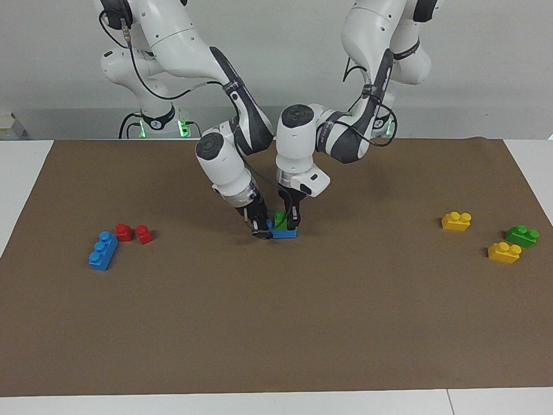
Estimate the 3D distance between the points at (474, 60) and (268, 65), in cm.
102.3
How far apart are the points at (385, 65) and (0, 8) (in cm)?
159.1
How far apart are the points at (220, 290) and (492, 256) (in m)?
0.75
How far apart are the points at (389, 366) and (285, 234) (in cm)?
41.9
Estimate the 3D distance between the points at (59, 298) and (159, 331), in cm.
27.8
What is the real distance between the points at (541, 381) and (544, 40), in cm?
162.8
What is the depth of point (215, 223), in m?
1.04
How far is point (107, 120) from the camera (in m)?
1.94
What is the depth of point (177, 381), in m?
0.79
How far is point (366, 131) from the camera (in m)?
0.76
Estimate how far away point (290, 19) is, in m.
1.54
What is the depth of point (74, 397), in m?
0.77
